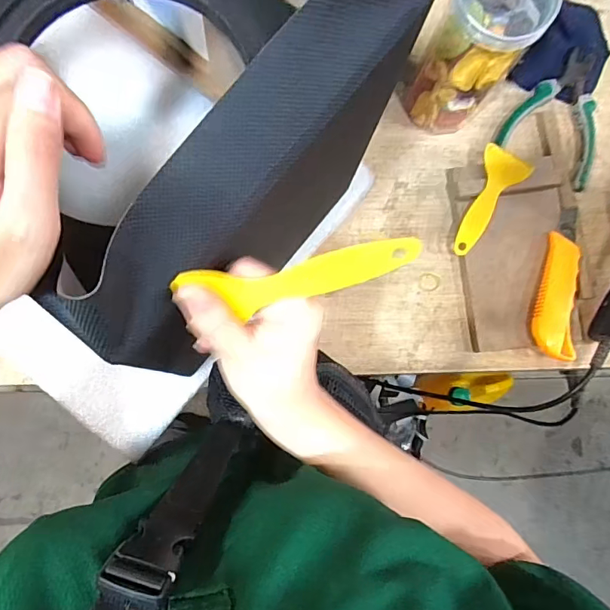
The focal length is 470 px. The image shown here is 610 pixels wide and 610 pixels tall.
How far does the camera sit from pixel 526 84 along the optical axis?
0.607m

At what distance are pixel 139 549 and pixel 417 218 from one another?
46.8 cm

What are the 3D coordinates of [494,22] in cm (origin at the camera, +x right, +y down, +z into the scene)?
(17.0, -25.7, 49.8)

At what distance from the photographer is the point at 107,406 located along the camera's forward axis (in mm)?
467

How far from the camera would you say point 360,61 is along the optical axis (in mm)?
263

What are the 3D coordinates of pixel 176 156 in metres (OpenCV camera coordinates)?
(-0.061, -0.067, 0.220)

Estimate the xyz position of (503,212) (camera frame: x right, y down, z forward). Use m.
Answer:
(0.212, -0.096, 0.562)

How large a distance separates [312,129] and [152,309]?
125mm

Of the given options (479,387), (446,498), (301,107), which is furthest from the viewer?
(479,387)

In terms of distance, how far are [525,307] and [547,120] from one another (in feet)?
0.710

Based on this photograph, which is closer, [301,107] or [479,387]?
[301,107]

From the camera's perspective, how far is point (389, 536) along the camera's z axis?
0.693 feet

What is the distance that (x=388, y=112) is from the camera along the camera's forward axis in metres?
0.588

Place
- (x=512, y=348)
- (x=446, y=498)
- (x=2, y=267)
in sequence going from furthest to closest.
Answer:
1. (x=512, y=348)
2. (x=446, y=498)
3. (x=2, y=267)

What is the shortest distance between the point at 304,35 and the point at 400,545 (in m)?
0.241

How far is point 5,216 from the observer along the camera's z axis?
17.4cm

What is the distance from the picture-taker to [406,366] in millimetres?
539

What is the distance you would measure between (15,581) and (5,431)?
49.21 inches

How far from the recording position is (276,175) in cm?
25.4

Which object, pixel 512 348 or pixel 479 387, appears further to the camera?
pixel 479 387

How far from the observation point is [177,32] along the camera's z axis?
20.04 inches

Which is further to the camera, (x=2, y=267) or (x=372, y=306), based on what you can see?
(x=372, y=306)

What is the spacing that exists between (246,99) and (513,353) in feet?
1.452
